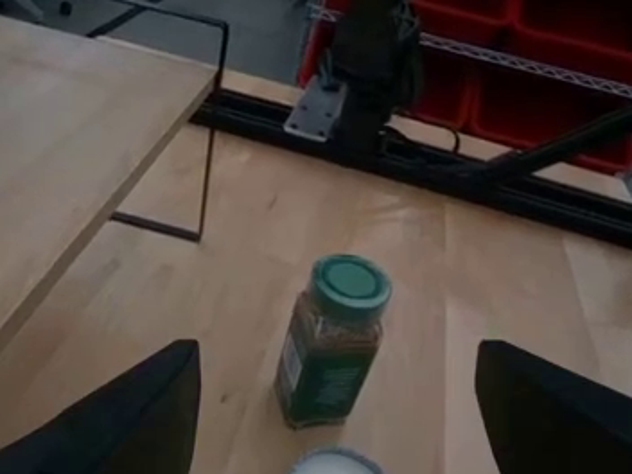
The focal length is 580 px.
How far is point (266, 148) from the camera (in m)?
0.647
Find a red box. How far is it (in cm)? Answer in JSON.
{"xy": [604, 27], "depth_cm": 183.3}
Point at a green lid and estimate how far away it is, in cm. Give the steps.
Pixel: (349, 280)
Edges: (311, 288), (390, 288)
Span in pixels = 390 − 311 = 79 px
Real span ≈ 4.4 cm
Distance from the camera = focal length × real span ÷ span in pixels = 580 × 4.4 ÷ 79 = 32.3 cm
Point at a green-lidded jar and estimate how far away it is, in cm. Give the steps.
Pixel: (333, 340)
Edges: (289, 331), (374, 355)
Span in pixels = √((374 − 289)² + (355 − 331)²) = 88 px
Real span ≈ 5.0 cm
Distance from the camera = focal length × real span ÷ span in pixels = 580 × 5.0 ÷ 88 = 33.0 cm
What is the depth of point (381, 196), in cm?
61.3
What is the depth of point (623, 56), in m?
1.735
